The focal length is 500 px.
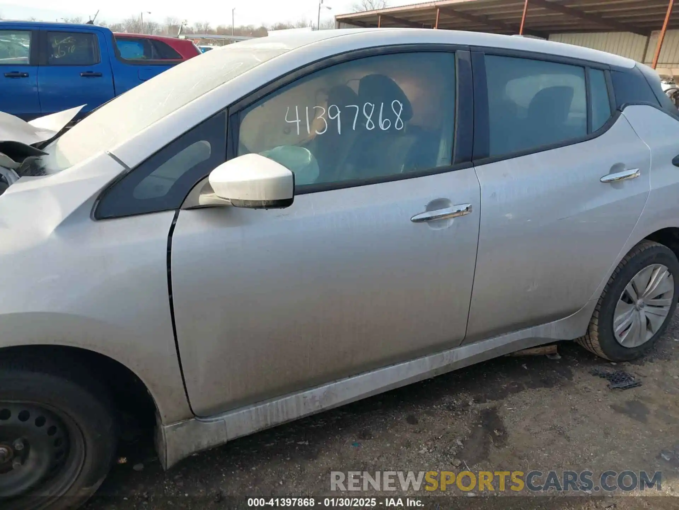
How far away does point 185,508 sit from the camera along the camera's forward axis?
1.89 m

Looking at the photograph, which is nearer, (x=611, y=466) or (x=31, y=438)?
(x=31, y=438)

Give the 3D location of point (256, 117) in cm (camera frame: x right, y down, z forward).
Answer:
(-30, -49, 178)

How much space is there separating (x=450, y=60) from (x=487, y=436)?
171 cm

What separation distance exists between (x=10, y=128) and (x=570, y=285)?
9.30ft

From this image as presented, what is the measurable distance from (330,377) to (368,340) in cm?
22

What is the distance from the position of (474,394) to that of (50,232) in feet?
6.88

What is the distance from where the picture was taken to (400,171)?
2.02 meters

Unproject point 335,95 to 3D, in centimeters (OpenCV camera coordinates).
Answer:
(-2, -62, 194)

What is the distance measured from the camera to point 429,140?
210 centimetres

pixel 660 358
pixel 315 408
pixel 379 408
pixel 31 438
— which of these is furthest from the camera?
pixel 660 358

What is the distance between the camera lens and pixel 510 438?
232 centimetres

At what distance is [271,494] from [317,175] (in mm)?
1264

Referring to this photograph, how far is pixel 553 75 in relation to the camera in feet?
8.13

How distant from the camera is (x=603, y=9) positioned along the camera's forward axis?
1669cm

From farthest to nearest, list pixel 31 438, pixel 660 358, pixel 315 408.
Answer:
1. pixel 660 358
2. pixel 315 408
3. pixel 31 438

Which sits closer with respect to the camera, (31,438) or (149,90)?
(31,438)

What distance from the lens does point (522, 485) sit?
6.81ft

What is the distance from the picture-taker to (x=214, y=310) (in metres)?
1.67

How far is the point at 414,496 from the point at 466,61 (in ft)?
6.05

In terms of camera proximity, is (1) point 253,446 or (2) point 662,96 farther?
(2) point 662,96

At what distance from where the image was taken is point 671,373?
9.48 ft

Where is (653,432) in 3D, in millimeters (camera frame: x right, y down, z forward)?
(1509, 850, 2400)
